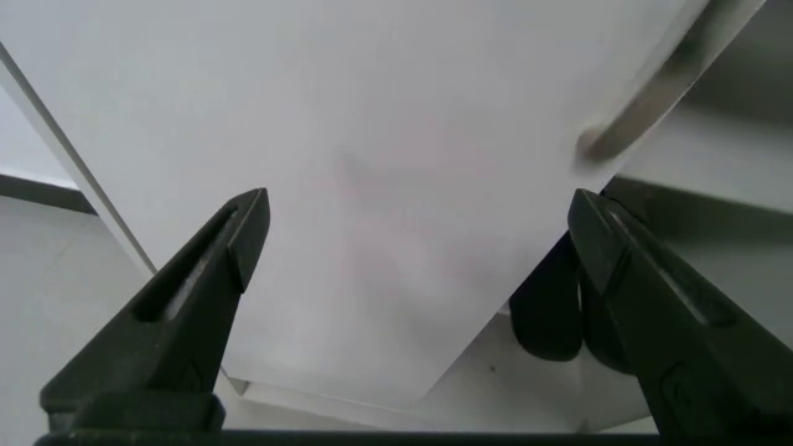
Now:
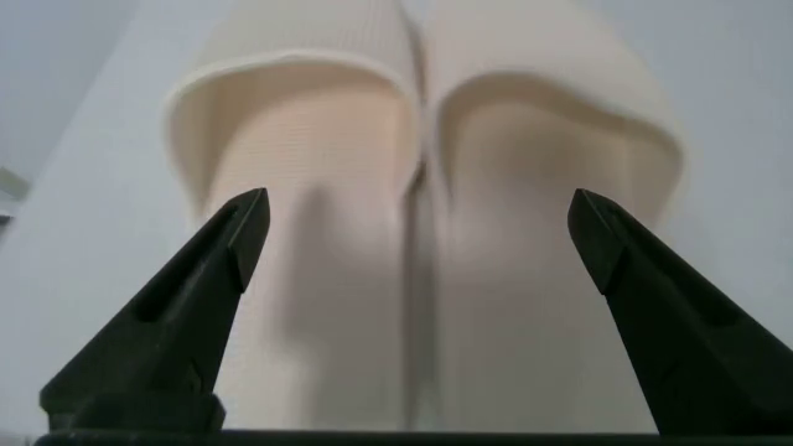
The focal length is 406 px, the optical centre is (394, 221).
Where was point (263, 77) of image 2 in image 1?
out of view
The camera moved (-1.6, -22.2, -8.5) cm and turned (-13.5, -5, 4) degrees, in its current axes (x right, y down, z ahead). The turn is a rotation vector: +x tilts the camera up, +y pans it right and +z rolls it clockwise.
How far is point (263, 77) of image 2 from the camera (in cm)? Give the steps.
Same point in image 1: out of view, so can't triangulate
Depth by eye: about 18.3 cm
